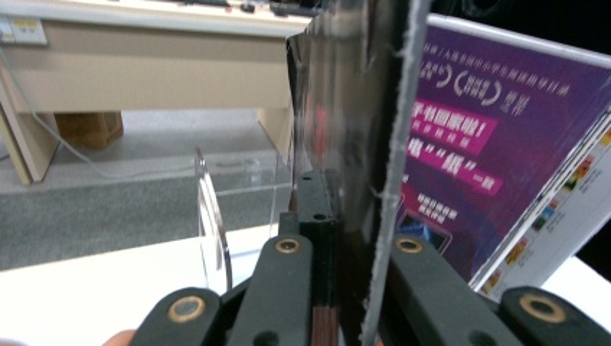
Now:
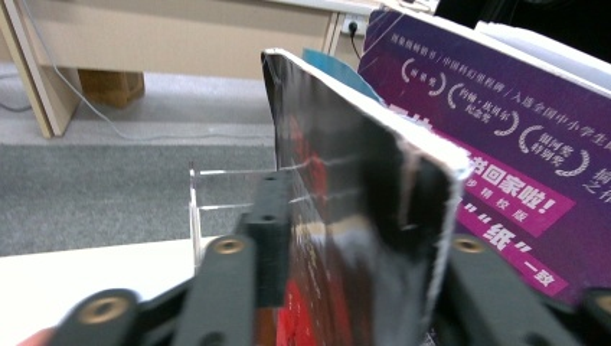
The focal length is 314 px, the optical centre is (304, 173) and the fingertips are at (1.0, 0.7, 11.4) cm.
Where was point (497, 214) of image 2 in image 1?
[449, 147]
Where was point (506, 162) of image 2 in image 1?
[449, 104]
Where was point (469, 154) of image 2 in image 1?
[422, 105]
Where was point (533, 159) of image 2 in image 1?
[466, 98]
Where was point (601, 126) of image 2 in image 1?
[503, 61]
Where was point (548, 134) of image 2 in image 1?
[472, 76]
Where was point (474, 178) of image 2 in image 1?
[429, 123]
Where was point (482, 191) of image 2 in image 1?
[435, 132]
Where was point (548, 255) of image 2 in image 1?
[487, 166]
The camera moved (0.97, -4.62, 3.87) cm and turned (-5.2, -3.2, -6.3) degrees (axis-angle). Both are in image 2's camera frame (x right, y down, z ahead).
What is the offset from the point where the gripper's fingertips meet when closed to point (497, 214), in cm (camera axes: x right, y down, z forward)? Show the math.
Same point in image 1: (449, 147)
Lens distortion: small
With the camera's turn undone = (449, 147) rotated by (5.2, 3.2, 6.3) degrees = (476, 135)
Parallax in y = 135 - 214 = -79 px
Pixels from centre = 135 - 173 = -38 px
Depth = (focal length * move down - pixels from centre * move ahead) / parallax = (314 * (-4.62) - (-38) * 3.87) / (-79) = (-1450.68 - (-147.06)) / (-79) = -1303.62 / (-79) = 16.5 cm
Right of the camera = (x - centre x) * depth / focal length = (497 - 304) * 16.5 / 314 = 10.1 cm
Down from the camera = (y - centre y) * depth / focal length = (214 - 173) * 16.5 / 314 = 2.2 cm
From the fingertips = (right, down, depth) - fingertips = (10.1, 2.2, 16.5) - (1.0, 0.7, 11.4) = (9.1, 1.5, 5.1) cm
Between the fingers? no
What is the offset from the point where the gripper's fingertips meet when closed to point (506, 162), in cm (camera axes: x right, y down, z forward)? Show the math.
Same point in image 1: (449, 104)
Lens distortion: small
With the camera's turn undone = (449, 104) rotated by (5.2, 3.2, 6.3) degrees = (483, 89)
Parallax in y = 89 - 162 = -73 px
Pixels from centre = 89 - 173 = -84 px
Depth = (focal length * move down - pixels from centre * move ahead) / parallax = (314 * (-4.62) - (-84) * 3.87) / (-73) = (-1450.68 - (-325.08)) / (-73) = -1125.6 / (-73) = 15.4 cm
Right of the camera = (x - centre x) * depth / focal length = (506 - 304) * 15.4 / 314 = 9.9 cm
Down from the camera = (y - centre y) * depth / focal length = (162 - 173) * 15.4 / 314 = -0.5 cm
From the fingertips = (right, down, depth) - fingertips = (9.9, -0.5, 15.4) - (1.0, 0.7, 11.4) = (8.9, -1.2, 4.0) cm
Between the fingers? no
